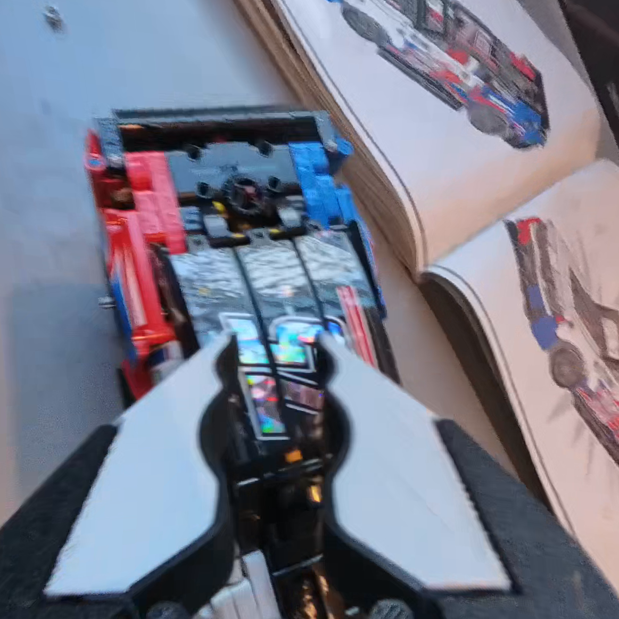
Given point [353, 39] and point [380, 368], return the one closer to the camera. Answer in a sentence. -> Between point [380, 368] and point [353, 39], the nearer to the camera turns out to be point [380, 368].
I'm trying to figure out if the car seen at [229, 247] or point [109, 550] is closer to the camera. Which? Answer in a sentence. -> Between the car seen at [229, 247] and point [109, 550], the one more in the foreground is point [109, 550].
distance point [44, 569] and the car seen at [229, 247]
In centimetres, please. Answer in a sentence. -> Measured in 3D, the distance from point [44, 569] to the car seen at [229, 247] is 13.8 cm.
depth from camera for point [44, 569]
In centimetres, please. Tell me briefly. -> The range from the camera to point [44, 569] is 5.6 cm.
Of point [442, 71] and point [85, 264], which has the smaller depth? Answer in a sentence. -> Out of point [442, 71] and point [85, 264], closest to the camera is point [85, 264].
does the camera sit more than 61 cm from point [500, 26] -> no
